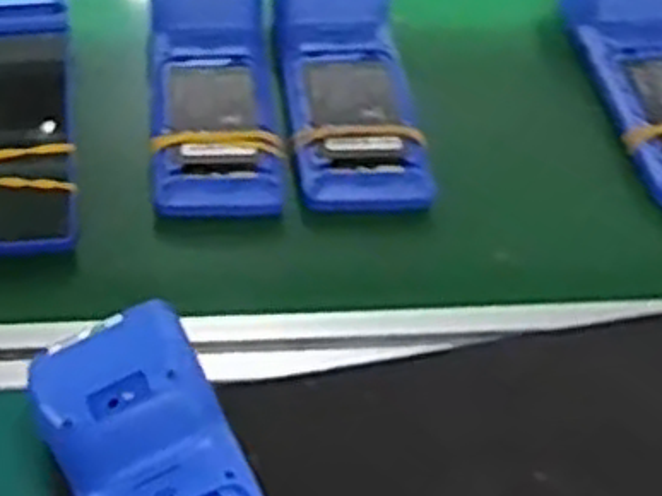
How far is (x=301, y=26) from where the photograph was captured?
729 millimetres

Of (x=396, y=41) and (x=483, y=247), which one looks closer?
(x=483, y=247)

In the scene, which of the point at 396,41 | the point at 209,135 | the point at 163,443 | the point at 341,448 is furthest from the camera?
the point at 396,41

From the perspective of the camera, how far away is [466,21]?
32.61 inches

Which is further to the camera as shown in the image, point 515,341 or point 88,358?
point 515,341

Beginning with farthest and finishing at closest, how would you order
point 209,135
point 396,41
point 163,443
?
point 396,41 > point 209,135 > point 163,443

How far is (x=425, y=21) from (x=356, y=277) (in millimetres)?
256

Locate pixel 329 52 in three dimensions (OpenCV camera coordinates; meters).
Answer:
(-0.002, -0.135, 0.726)

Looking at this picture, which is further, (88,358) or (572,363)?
(572,363)

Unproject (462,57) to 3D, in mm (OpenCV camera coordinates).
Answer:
(94, -141, 793)

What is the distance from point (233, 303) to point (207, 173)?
0.269 ft

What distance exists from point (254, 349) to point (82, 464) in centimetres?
12.3

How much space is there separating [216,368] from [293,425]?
0.157 ft

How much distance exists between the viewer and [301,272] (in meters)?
0.66

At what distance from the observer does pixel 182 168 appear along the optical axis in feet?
2.12

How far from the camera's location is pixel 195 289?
2.074 ft

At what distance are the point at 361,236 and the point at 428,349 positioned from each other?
0.10 meters

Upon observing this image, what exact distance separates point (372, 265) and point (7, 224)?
0.731ft

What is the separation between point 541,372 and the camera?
0.58 metres

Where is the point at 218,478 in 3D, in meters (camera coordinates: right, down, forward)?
(-0.053, 0.104, 0.488)

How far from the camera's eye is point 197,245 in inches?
25.47

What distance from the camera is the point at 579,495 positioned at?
21.99 inches

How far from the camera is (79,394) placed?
48.6cm
